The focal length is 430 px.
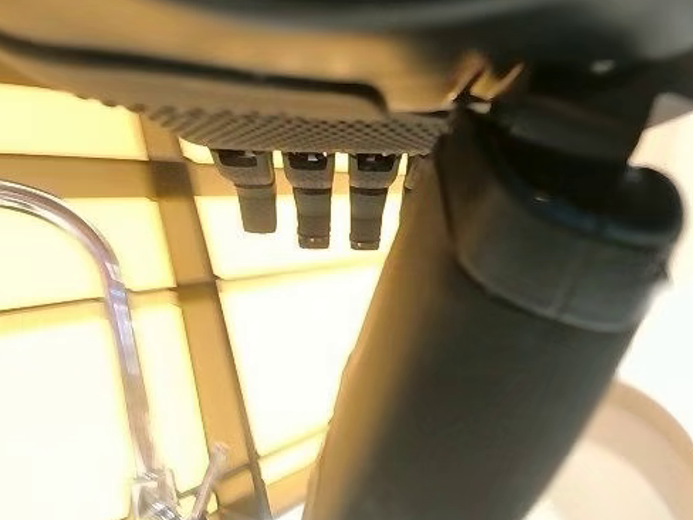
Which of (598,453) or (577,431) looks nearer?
(577,431)

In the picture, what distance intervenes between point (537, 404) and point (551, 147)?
3.8 centimetres

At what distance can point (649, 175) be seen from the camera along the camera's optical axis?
0.059m

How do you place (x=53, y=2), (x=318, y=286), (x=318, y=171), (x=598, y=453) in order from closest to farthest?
1. (x=53, y=2)
2. (x=318, y=171)
3. (x=598, y=453)
4. (x=318, y=286)

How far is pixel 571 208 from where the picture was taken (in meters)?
0.055

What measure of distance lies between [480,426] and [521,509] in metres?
0.022

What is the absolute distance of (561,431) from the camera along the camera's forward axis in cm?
6.8

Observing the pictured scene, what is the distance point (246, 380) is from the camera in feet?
1.710

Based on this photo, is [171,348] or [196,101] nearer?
[196,101]

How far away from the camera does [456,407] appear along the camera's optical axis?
65 millimetres

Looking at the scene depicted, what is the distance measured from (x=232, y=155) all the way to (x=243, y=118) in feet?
0.117

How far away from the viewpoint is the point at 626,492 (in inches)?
15.52

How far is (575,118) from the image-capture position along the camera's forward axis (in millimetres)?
56

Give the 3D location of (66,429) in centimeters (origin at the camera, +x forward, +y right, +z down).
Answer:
(41.6, -26.1, 15.9)

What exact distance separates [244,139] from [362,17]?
1.48 inches

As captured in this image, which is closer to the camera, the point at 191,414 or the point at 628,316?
the point at 628,316

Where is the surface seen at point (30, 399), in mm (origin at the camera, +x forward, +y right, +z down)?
(408, -288, 128)

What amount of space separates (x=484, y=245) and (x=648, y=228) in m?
0.021

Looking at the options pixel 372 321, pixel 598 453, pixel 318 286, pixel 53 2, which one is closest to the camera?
pixel 53 2

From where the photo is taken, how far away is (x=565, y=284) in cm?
5.8

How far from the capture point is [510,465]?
70 millimetres

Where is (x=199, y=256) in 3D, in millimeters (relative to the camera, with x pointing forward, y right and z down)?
(527, -175, -3)
